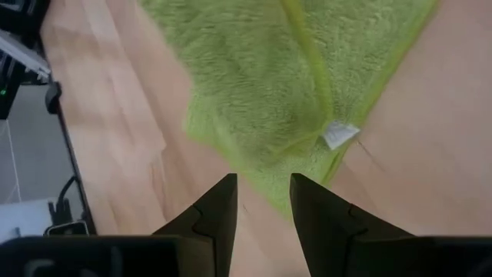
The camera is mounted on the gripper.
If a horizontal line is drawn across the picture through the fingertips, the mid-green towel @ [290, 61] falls above it.
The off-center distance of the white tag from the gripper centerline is 5cm to the right.
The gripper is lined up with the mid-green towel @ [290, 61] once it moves 2cm to the right and 5cm up.
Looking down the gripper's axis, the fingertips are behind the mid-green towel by 8cm.
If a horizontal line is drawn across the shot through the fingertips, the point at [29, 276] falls below it.
